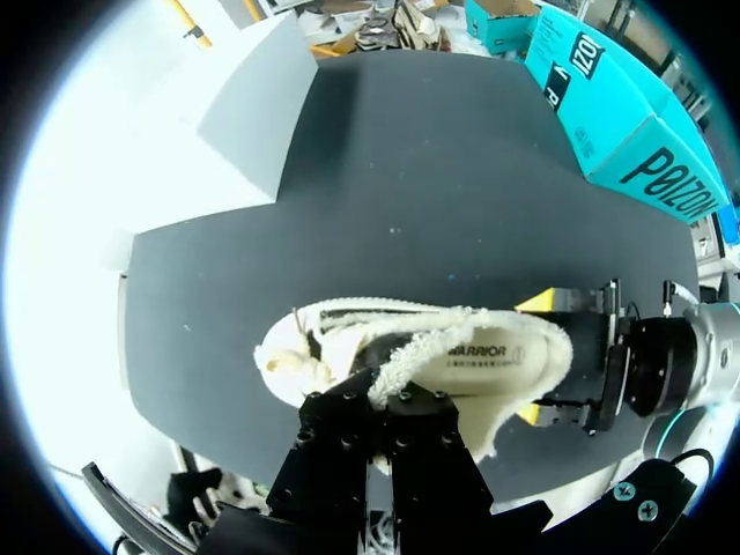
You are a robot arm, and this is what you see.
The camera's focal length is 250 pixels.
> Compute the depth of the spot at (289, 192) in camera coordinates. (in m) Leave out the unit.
0.257
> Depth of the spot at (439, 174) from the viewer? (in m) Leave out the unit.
0.237
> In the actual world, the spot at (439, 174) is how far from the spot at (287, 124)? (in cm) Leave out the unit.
20.6
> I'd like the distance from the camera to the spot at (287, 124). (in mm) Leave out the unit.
255
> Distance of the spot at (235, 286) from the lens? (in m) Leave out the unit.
0.250
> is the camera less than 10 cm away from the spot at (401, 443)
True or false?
true
